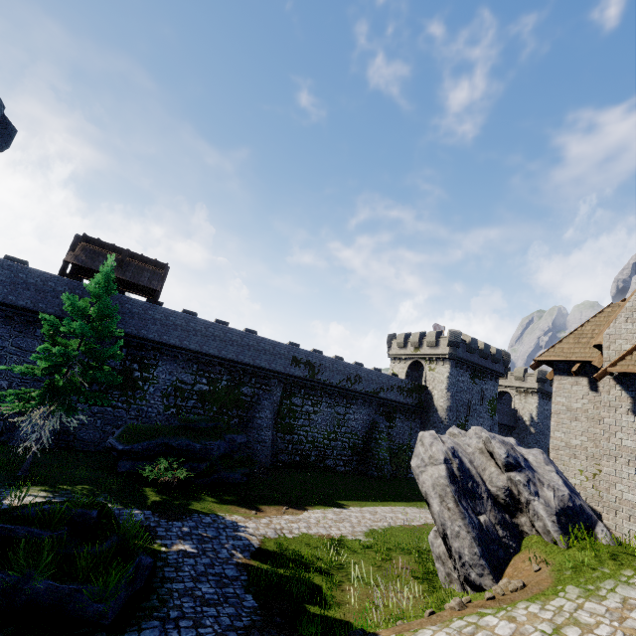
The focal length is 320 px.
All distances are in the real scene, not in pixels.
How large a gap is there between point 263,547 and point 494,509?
8954mm

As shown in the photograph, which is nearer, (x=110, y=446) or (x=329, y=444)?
(x=110, y=446)

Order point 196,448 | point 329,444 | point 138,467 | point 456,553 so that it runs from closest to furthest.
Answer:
point 456,553 < point 138,467 < point 196,448 < point 329,444

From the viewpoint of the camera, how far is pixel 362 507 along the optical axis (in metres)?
20.9

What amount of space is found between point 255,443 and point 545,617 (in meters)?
21.8

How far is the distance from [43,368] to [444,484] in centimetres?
1620

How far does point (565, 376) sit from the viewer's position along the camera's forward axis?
14.1m

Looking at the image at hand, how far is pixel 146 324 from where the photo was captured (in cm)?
2331

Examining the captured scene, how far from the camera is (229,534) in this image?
519 inches

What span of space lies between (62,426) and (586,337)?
29990mm

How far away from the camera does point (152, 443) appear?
1830cm

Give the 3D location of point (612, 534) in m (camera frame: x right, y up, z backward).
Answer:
(7.89, -5.79, -8.52)

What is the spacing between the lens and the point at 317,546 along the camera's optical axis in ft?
46.3

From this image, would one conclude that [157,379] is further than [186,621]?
Yes

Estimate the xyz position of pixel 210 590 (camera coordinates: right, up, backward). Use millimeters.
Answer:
(-3150, -7968, -9289)

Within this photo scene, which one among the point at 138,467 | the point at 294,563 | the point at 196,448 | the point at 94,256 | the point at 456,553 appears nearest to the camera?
the point at 456,553

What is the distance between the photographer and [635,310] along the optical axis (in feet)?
34.2

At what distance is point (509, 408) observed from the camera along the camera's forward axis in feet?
152

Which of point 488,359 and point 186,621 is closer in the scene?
point 186,621

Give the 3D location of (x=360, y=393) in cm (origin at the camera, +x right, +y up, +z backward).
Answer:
(434, -771, -3269)

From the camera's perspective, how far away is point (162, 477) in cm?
1575

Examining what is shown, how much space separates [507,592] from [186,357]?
2302 cm

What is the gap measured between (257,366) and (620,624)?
78.5 feet
